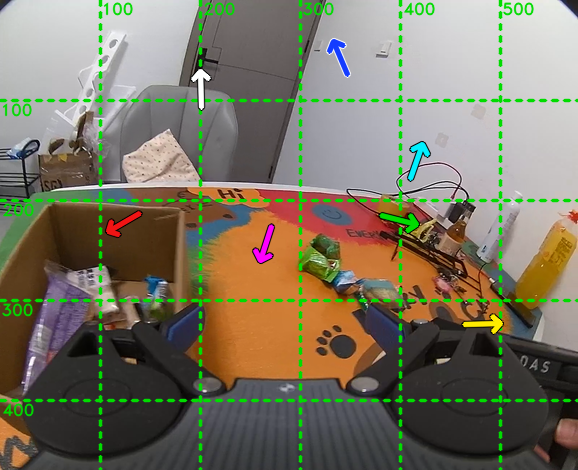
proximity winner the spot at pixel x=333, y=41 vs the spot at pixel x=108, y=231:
the spot at pixel x=108, y=231
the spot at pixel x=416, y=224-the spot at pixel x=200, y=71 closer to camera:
the spot at pixel x=416, y=224
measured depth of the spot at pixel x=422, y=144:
38.3 inches
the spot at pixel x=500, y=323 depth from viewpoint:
16.1 inches
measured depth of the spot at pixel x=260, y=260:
15.4 inches
